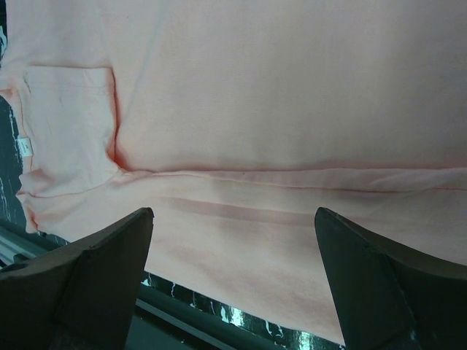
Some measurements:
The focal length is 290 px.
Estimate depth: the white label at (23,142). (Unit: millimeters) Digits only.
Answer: 395
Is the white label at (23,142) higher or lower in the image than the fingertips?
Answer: higher
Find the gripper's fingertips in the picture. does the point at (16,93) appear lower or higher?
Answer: higher
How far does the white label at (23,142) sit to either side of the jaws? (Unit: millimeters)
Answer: left 295
